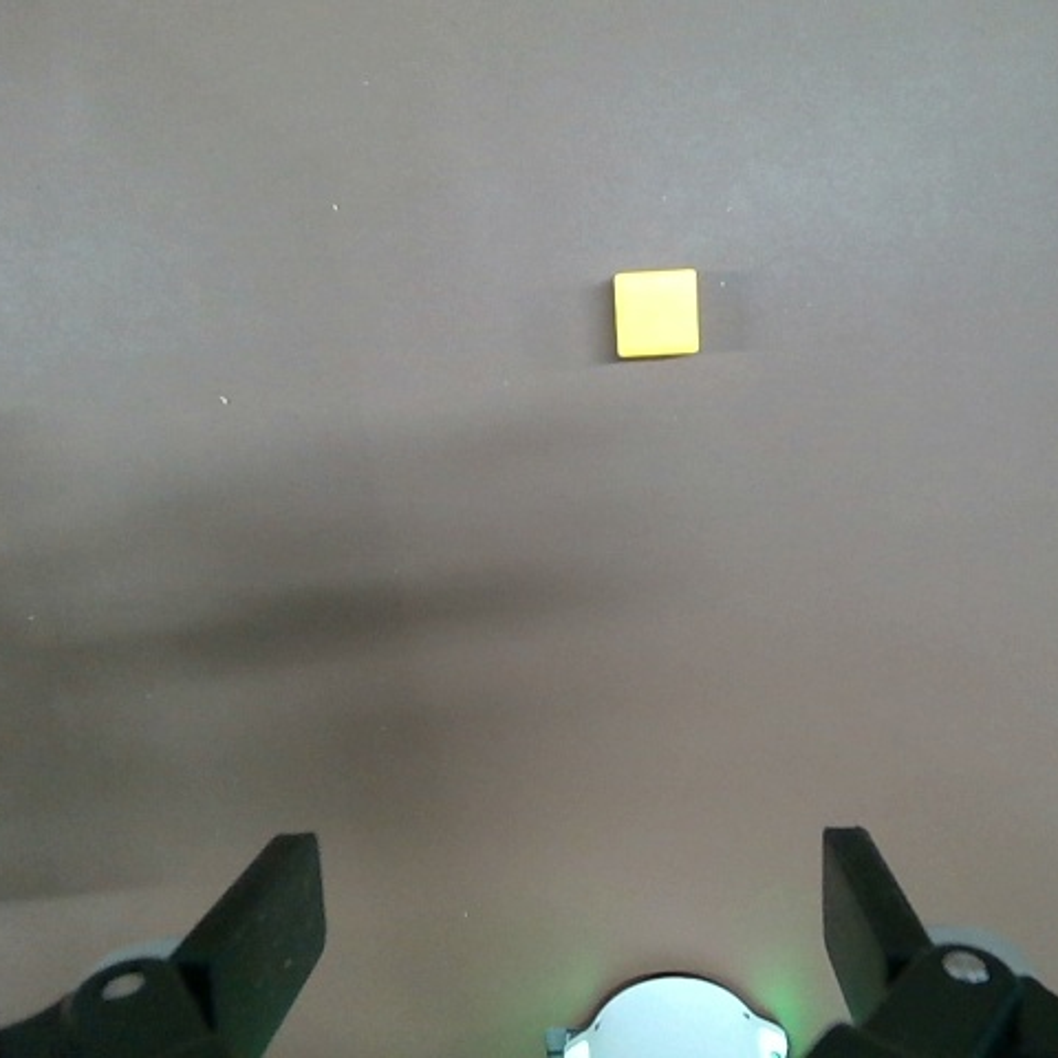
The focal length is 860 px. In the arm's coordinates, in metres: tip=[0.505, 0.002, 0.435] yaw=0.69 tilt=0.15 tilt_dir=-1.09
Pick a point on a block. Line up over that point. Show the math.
Block: pixel (655, 303)
Where the gripper would land: (625, 454)
Gap right in the picture ≈ 0.021 m
Gap up in the picture ≈ 0.099 m
Picture right, in the arm's axes = (cos(yaw), sin(yaw)) = (cos(0.69), sin(0.69)) = (0.771, 0.637)
Picture up, in the arm's axes = (-sin(yaw), cos(yaw)) = (-0.637, 0.771)
Move = gap right × picture right + gap up × picture up = 0.021 × (0.771, 0.637) + 0.099 × (-0.637, 0.771) = (-0.047, 0.090) m
Target = tip + move = (0.505, 0.002) + (-0.047, 0.090) = (0.458, 0.092) m
Distance to move = √((-0.047)² + 0.090²) = 0.102 m
Lined up to begin with (within 0.02 m)? 0.102 ≥ 0.02, so no
